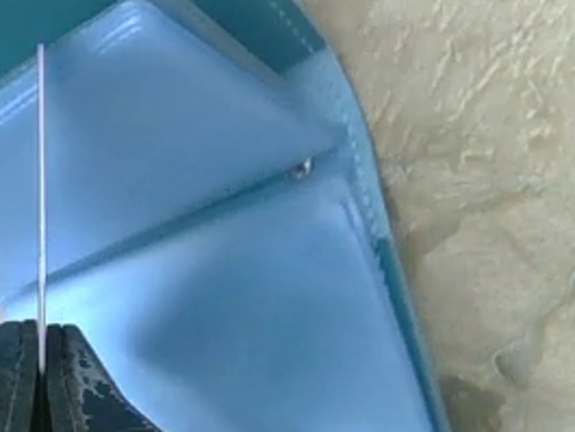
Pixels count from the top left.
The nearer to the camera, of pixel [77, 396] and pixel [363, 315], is pixel [77, 396].
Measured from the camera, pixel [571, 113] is 18 centimetres away.
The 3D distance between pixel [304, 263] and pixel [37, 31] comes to 7 centimetres.
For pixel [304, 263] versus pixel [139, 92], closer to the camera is pixel [139, 92].
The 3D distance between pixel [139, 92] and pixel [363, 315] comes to 6 centimetres.
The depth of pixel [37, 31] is 16 centimetres.
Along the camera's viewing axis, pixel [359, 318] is 19 centimetres out.
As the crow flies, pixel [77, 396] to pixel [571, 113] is 11 centimetres.
